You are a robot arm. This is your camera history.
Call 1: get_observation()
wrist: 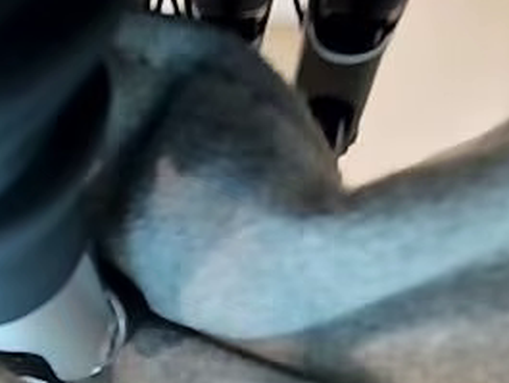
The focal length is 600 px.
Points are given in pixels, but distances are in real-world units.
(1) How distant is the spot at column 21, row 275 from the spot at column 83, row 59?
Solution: approximately 2.8 centimetres
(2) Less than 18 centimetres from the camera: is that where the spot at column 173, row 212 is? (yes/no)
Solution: yes
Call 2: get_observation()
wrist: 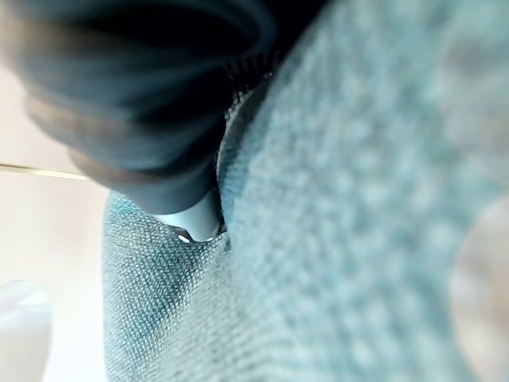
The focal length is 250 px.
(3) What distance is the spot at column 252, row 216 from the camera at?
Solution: approximately 8.5 centimetres
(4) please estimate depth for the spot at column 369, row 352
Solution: approximately 5.2 centimetres
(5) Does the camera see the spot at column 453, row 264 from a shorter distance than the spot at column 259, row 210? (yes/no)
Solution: yes
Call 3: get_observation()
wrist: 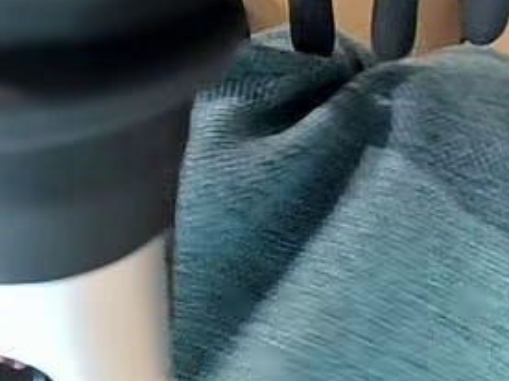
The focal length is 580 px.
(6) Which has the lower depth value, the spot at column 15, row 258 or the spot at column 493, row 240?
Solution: the spot at column 15, row 258
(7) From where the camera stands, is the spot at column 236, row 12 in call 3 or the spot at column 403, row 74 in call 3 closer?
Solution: the spot at column 236, row 12 in call 3
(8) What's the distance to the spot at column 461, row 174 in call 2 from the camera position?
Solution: approximately 4.1 centimetres
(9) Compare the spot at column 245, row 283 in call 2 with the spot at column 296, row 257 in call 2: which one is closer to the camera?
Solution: the spot at column 296, row 257 in call 2
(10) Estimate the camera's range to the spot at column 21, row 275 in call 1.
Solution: approximately 7.3 centimetres
